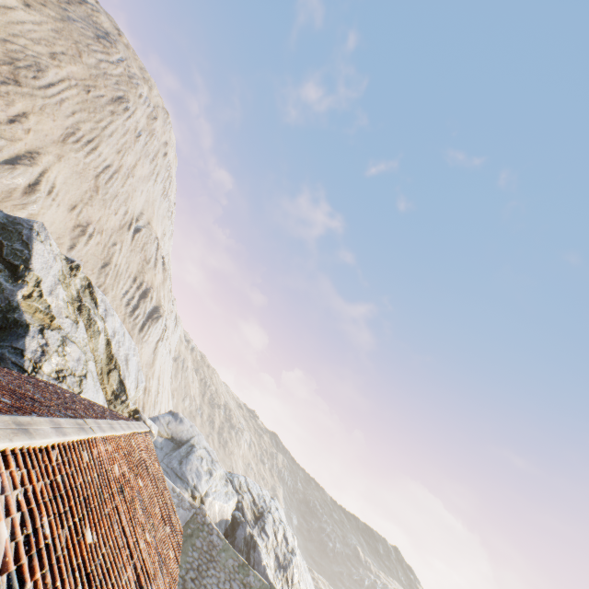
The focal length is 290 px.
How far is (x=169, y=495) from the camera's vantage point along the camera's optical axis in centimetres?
1185

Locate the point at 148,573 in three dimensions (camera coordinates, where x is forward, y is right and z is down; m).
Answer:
(6.05, -3.00, 5.74)

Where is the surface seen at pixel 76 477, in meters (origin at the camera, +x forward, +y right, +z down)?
(4.56, -3.37, 2.83)

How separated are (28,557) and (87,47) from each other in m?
66.5

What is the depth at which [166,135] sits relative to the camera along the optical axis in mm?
70062

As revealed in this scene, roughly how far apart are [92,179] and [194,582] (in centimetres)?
4535

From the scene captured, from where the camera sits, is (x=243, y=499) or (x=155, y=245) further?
(x=155, y=245)

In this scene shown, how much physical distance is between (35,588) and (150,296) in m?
48.4

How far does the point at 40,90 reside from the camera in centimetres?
3369

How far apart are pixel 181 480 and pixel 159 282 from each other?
133 feet

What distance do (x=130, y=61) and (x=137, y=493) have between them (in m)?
79.7

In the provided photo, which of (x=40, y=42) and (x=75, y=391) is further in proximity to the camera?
(x=40, y=42)

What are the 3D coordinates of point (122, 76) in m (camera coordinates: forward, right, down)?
(53.22, -31.02, -39.33)

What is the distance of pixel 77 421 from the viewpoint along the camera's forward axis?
5.65 metres

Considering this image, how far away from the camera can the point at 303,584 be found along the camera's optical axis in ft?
93.4

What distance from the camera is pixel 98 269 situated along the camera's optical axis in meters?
37.3

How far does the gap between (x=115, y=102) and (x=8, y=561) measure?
2476 inches

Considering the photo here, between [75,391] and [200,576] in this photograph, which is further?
[200,576]

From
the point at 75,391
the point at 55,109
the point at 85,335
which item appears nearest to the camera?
the point at 75,391

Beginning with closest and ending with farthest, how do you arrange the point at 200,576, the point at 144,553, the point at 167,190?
the point at 144,553
the point at 200,576
the point at 167,190

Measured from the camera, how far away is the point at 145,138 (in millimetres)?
58156

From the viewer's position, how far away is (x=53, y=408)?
604 centimetres

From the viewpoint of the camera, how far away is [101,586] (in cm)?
409
